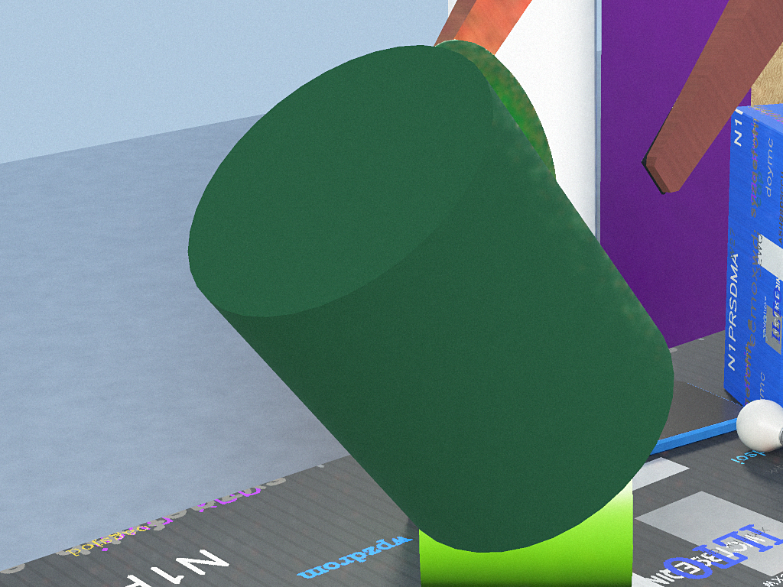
Looking at this photo, what's the depth of the mug at (436,295)? Use centimetres.
Answer:
The camera is 35.6 cm from the mug at (436,295).
Less than 50 cm from the camera: is that where point (388,269) is? Yes or no?
Answer:
Yes.
From the camera's point of view, is point (424,461) or point (738,414) farther away?
Answer:
Farther: point (738,414)
Point (52,224) or point (464,246): which one is nearer the camera?
Answer:
Going with point (464,246).
Estimate how far from the lens point (693,242) is. Use centimetres.
Answer:
It's roughly 336.2 cm from the lens.
How far away does point (706,435) sit from the point where this was shot? Use centimetres.
Answer:
Looks like 110.6 cm.
